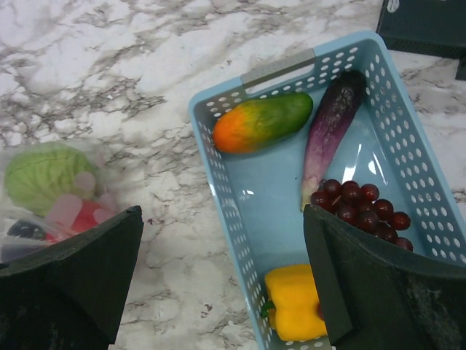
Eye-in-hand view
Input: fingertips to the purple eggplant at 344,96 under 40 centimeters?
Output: Yes.
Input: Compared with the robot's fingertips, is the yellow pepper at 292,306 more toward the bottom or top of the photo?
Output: Bottom.
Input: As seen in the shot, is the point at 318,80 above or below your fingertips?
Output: Above.
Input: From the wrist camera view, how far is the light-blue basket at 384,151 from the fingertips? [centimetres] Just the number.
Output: 27.3
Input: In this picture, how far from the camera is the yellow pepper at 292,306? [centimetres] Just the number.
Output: 27.5
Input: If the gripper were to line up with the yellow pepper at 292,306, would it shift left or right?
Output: right
